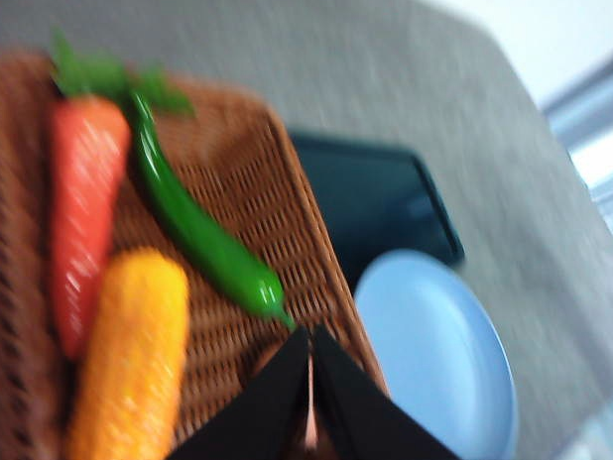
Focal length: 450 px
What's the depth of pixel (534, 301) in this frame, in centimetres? It's roughly 58.1 centimetres from the lens.
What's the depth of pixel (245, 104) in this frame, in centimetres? It's roughly 33.6 centimetres from the lens.
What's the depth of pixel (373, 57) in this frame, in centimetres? It's roughly 63.8 centimetres from the lens.
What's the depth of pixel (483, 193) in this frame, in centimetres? It's roughly 64.1 centimetres from the lens.
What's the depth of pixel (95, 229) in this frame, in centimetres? It's roughly 24.4 centimetres from the lens.
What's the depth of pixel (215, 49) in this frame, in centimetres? It's roughly 44.5 centimetres from the lens.
